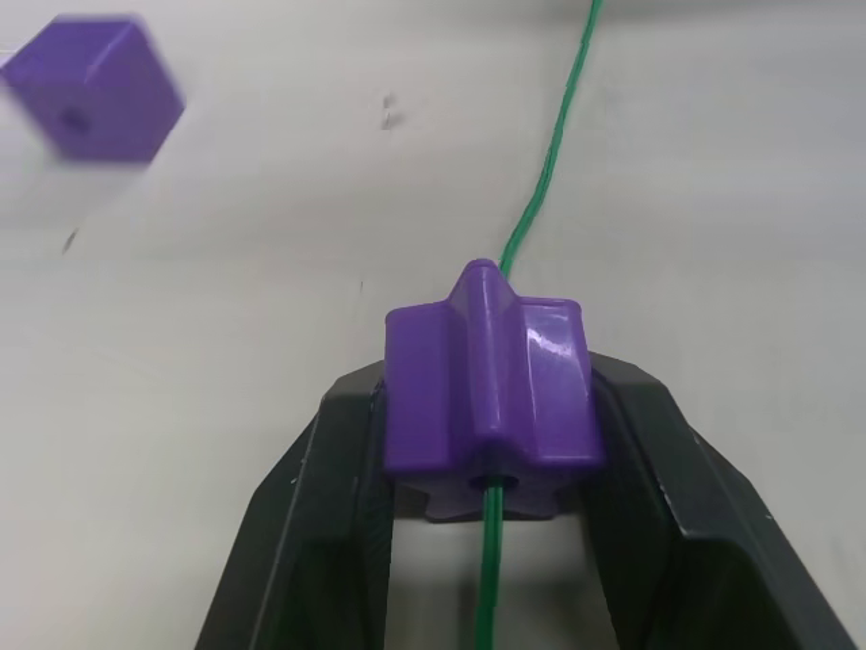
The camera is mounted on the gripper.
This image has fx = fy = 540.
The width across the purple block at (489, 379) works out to 3.0 centimetres.
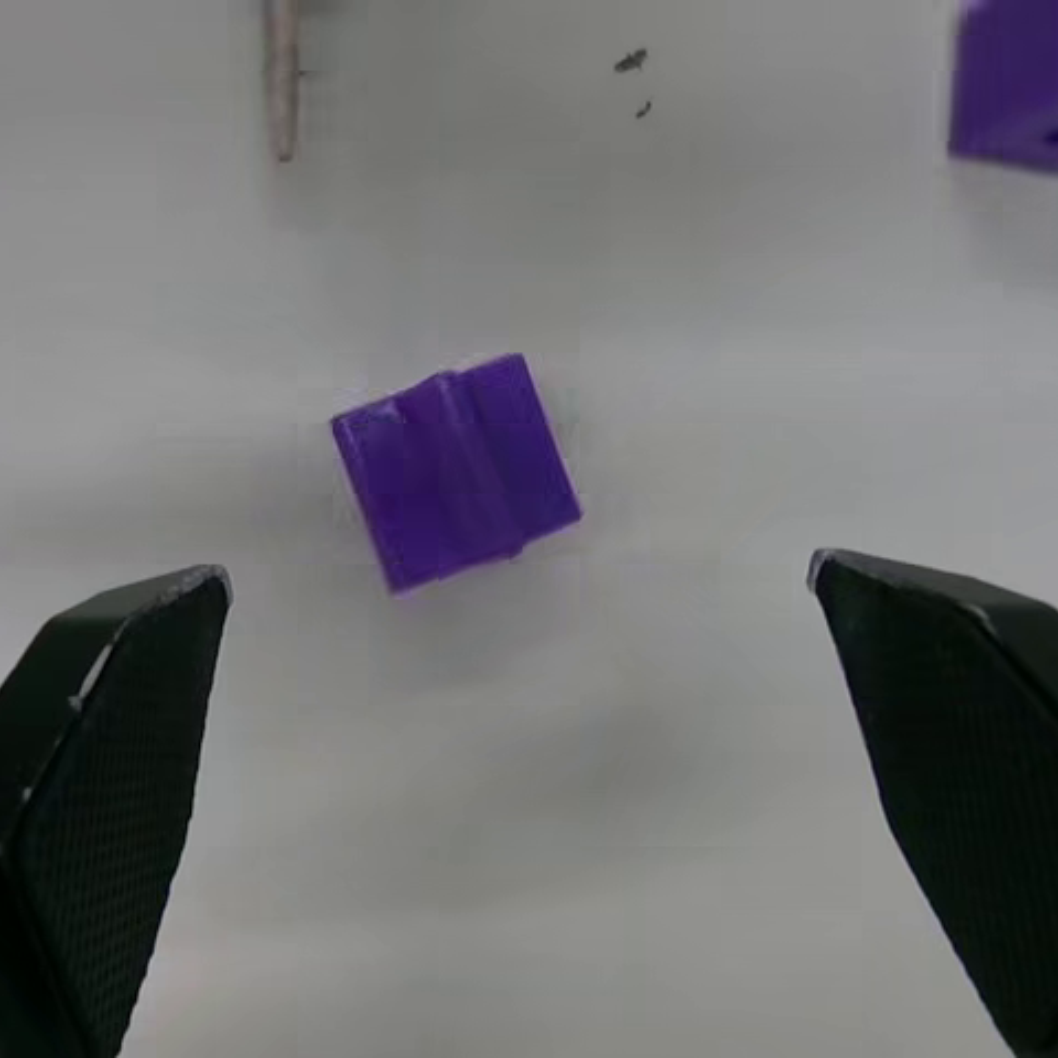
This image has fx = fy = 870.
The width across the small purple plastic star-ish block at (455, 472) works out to 3.1 centimetres.
